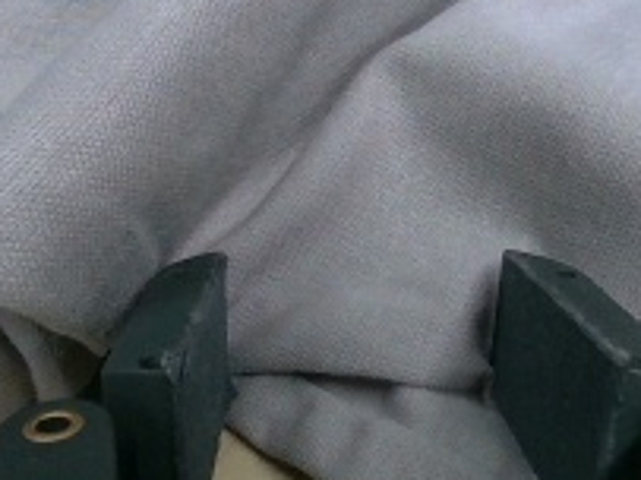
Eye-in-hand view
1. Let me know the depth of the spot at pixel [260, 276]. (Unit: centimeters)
9.8cm.
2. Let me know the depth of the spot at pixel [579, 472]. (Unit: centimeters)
7.6cm.
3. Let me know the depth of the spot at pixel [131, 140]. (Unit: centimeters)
8.3cm.
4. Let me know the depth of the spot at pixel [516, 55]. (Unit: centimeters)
11.6cm.
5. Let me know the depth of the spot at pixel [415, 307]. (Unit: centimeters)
9.6cm.
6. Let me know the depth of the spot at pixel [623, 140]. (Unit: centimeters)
10.1cm.
